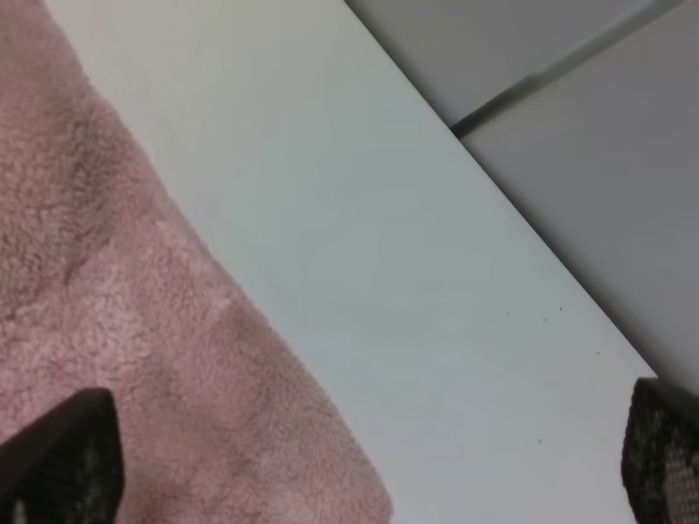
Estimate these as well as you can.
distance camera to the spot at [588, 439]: 27.5 cm.
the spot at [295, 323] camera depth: 22.6 cm.
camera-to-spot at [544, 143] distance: 24.5 cm.
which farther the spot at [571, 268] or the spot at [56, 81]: The spot at [571, 268].
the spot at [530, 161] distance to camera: 25.7 cm.
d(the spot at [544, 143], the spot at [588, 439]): 12.3 cm.
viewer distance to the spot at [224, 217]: 22.3 cm.
